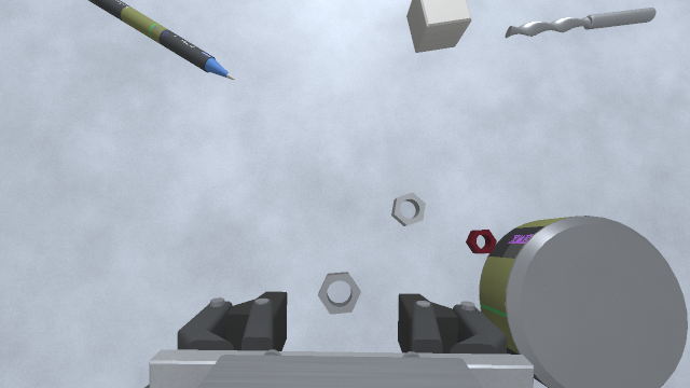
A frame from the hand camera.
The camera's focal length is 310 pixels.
Input: i need the depth for the pen near (163, 36)
Output: Looks like 7.0 in.
Input: What's the camera's distance to the nut near (343, 305)?
Output: The nut near (343, 305) sits about 6.3 in away.
Input: Any idea how far the pen near (163, 36) is from the block near (437, 23)?
Output: The distance is about 6.0 in.
Input: Which of the two, the can near (585, 303) or the block near (437, 23), is further from the camera?
Output: the block
Input: So how far away from us is pixel (320, 142) in this picture?
Output: The camera is 7.2 in from pixel (320, 142).
Input: Taking 10 in as the threshold, is pixel (316, 188) beyond it from the camera?
Output: No.
Input: Looking at this photo, is pixel (354, 285) farther from the camera than pixel (660, 197)?
Output: No.
